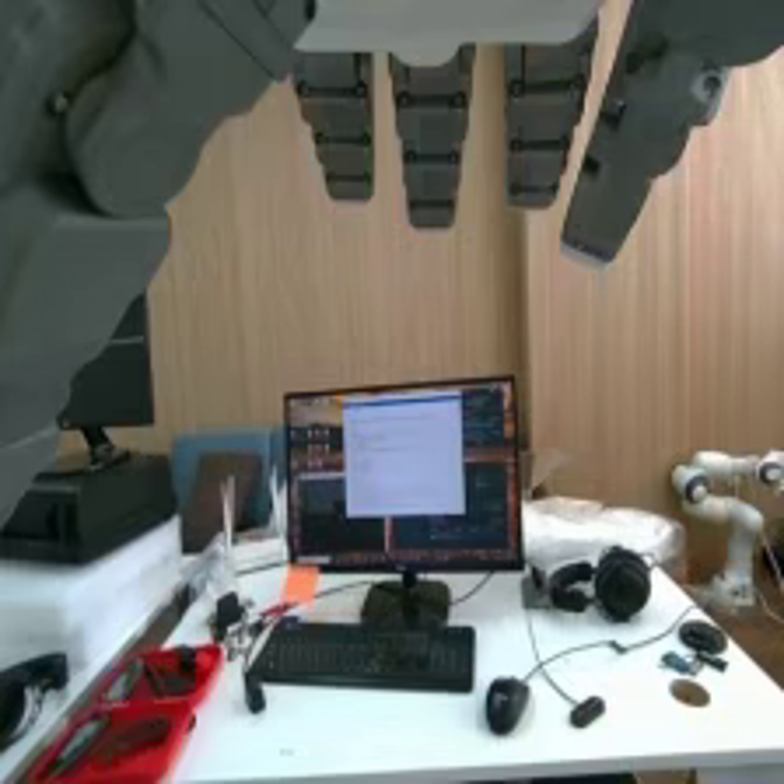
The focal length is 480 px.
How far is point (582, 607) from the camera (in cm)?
100.2
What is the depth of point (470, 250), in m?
2.62
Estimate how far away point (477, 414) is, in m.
1.05
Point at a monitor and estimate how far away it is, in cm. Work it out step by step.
Pixel: (421, 477)
Endpoints: (287, 503), (518, 497)
Span in pixels = sqrt((518 - 287)^2 + (503 - 497)^2) = 231 px
True span: about 52.7 cm
Distance = focal length * true span / span in pixels = 480 * 52.7 / 231 = 109.5 cm
